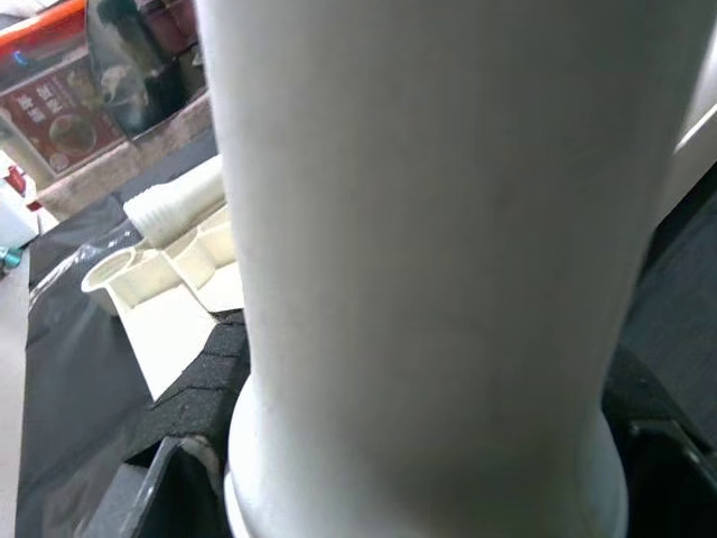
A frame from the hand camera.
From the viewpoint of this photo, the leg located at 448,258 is 54 mm away.
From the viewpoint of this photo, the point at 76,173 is 1006 mm away.
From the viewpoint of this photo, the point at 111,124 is 1037 mm away.
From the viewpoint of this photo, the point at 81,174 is 999 mm away.
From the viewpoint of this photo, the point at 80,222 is 682 mm away.
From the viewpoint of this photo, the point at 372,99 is 51 mm away.
